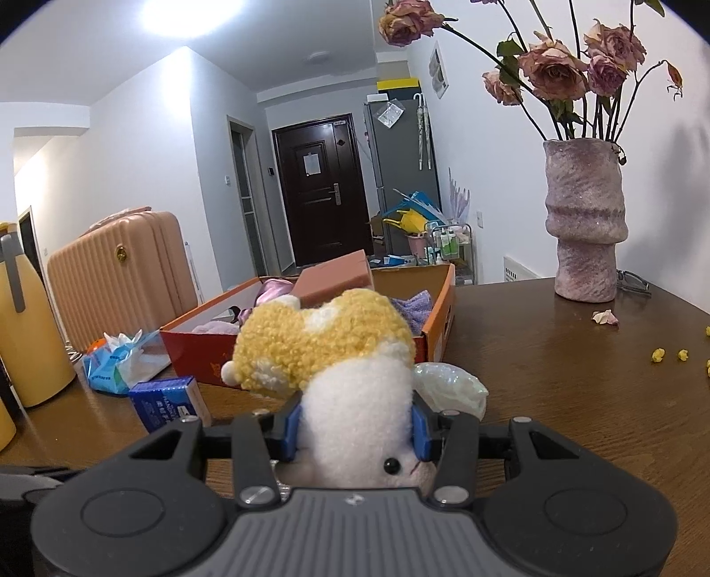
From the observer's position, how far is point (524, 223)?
3.554 feet

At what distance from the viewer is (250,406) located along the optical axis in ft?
1.011

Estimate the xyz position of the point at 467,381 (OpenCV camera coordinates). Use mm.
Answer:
(72, 39, 204)

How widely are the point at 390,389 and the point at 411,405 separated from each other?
1.0cm

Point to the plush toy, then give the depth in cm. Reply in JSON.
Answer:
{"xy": [341, 368], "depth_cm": 12.7}

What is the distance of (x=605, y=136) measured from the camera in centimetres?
30.7

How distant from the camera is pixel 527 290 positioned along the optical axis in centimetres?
49.3

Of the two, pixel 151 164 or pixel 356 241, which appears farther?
pixel 356 241

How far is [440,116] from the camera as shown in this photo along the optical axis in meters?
2.041

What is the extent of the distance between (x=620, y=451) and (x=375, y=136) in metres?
2.983

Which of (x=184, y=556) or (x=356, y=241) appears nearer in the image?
(x=184, y=556)

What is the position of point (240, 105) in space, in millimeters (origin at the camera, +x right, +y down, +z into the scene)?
(-1388, -2580, 3191)

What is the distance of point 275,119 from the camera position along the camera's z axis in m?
4.040

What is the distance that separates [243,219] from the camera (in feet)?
10.889

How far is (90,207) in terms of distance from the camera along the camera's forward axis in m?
2.451

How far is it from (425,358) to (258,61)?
3998 millimetres

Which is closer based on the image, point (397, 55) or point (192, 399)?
point (192, 399)

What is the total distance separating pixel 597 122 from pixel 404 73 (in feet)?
11.515
